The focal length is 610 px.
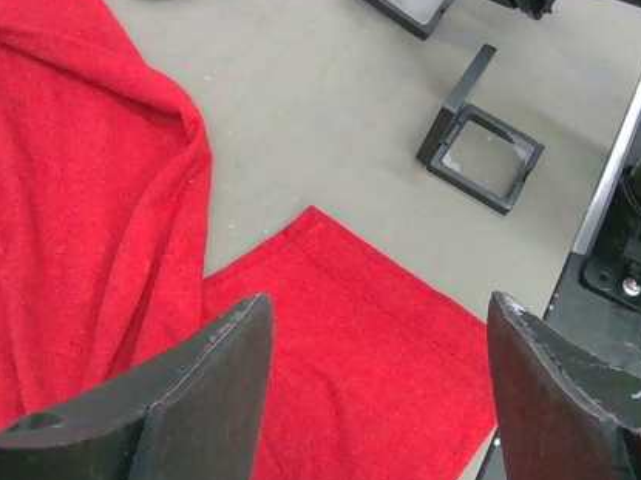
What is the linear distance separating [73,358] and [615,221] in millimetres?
378

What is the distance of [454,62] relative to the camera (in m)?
0.495

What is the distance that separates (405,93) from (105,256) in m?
0.254

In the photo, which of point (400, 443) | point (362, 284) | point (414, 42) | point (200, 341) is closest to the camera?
point (200, 341)

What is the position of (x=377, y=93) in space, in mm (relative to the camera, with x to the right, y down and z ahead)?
(46, -116, 475)

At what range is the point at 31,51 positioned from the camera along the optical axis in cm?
45.3

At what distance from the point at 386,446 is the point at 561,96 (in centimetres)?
32.0

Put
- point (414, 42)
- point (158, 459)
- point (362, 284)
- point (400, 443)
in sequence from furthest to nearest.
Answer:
point (414, 42), point (362, 284), point (400, 443), point (158, 459)

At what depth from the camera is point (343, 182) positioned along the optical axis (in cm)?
43.9

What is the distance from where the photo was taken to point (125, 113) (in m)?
0.444

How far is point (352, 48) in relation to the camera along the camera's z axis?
49.2 centimetres

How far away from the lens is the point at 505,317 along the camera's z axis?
12.3 centimetres

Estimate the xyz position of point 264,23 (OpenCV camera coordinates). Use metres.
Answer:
(-0.045, -0.177, 0.495)

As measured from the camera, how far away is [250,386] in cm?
12.6

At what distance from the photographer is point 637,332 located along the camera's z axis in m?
0.401

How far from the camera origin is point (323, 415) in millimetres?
368

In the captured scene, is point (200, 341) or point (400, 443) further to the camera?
point (400, 443)

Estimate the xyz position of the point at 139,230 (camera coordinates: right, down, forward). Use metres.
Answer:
(-0.114, -0.006, 0.396)

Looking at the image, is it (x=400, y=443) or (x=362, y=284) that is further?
(x=362, y=284)

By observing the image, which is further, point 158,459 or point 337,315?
point 337,315

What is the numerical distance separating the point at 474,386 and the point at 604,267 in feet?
0.434

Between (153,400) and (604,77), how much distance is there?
1.714 feet

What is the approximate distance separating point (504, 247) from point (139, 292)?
24.9 cm
